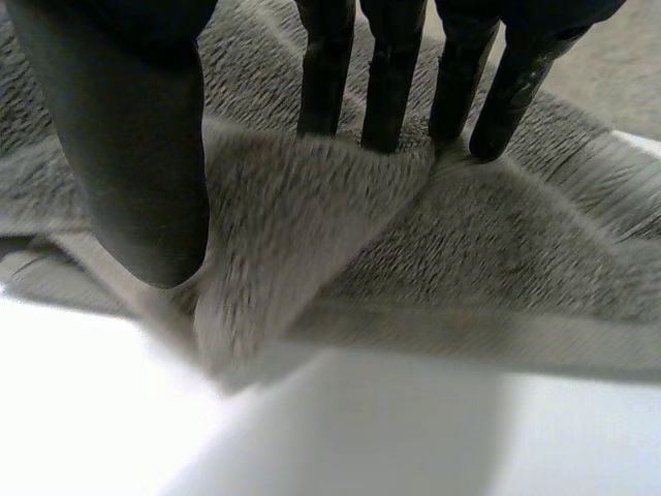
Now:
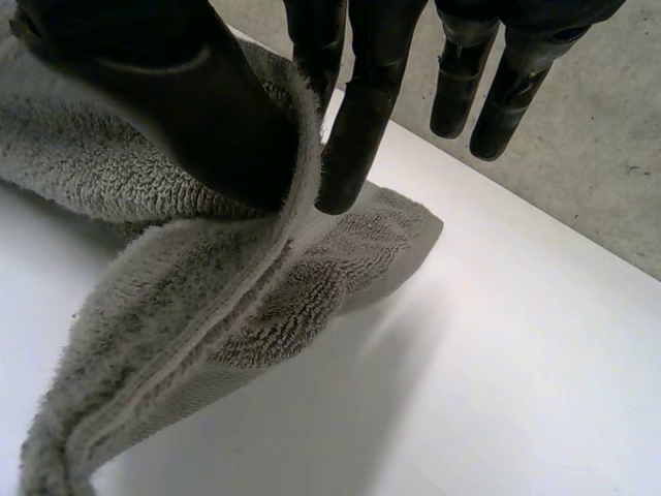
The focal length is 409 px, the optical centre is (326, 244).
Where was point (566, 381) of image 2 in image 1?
out of view
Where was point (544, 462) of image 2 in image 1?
out of view
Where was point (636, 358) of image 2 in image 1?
out of view
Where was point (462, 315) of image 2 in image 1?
out of view
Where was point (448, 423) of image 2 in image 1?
out of view
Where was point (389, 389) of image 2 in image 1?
out of view
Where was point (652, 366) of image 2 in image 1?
out of view
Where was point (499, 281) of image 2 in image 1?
out of view
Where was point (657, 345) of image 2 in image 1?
out of view
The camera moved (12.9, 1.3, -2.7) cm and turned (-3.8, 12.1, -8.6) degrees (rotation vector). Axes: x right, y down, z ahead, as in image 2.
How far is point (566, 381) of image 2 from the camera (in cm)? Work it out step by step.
Same point in image 1: out of view, so can't triangulate
Depth by eye ≈ 32.6 cm
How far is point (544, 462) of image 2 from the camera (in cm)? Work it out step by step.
Same point in image 1: out of view, so can't triangulate
Depth by eye ≈ 26.2 cm
